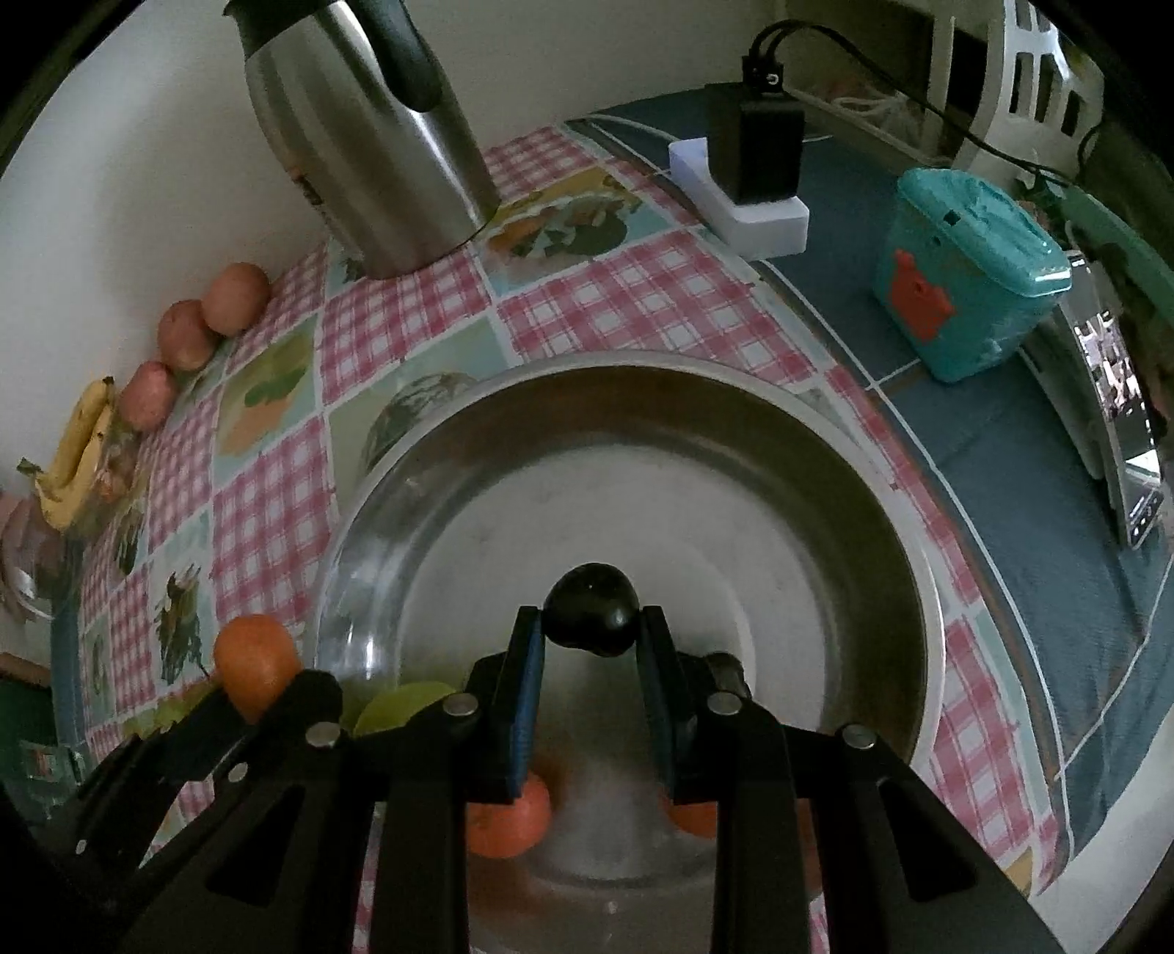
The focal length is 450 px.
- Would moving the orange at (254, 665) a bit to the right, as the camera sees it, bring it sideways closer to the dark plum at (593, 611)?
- yes
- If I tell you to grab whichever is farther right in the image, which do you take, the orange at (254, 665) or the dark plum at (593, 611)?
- the dark plum
